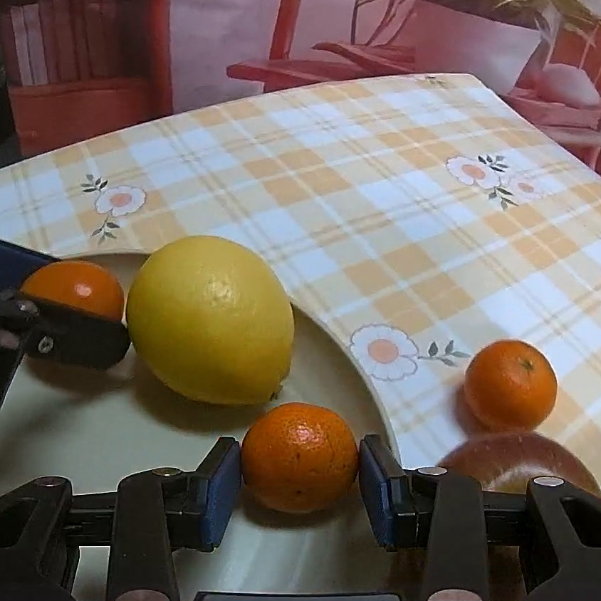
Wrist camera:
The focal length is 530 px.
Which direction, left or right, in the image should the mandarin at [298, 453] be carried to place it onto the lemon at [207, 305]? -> Left.
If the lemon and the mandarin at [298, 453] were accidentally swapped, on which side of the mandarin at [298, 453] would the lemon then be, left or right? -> Right.
